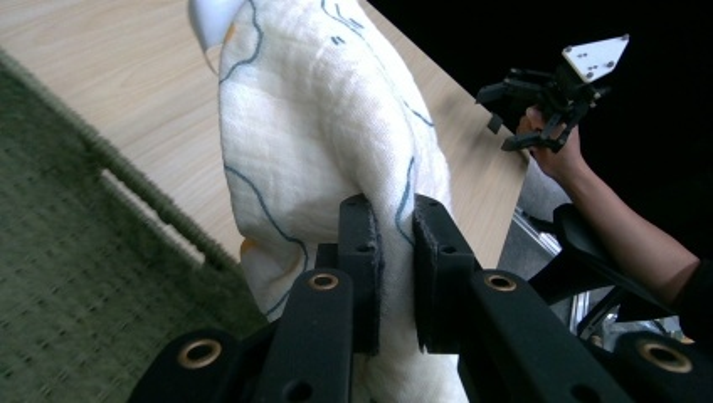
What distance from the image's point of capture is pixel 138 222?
22.8cm

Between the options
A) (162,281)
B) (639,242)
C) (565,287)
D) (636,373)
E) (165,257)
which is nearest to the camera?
(636,373)

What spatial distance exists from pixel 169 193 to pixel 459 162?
36.9 centimetres

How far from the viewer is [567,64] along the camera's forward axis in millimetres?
450

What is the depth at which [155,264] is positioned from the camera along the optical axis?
0.268 meters

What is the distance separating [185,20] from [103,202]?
0.260 m

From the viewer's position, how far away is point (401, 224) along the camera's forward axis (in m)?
0.091

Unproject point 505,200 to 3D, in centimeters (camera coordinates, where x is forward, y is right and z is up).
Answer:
(52.0, 21.2, 0.2)

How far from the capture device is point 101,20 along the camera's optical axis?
357mm

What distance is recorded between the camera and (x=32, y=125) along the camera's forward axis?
0.221 m

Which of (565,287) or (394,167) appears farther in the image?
(565,287)

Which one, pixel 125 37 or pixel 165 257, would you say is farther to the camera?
pixel 125 37

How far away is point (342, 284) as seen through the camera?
0.070 metres

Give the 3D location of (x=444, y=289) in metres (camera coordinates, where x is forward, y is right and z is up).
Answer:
(0.076, 0.018, -0.018)

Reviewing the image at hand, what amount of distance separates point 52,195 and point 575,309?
174.3 centimetres

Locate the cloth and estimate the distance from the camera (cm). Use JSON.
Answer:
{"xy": [320, 126], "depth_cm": 10.1}

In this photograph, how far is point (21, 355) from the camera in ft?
0.719

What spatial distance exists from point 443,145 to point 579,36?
15.97 inches
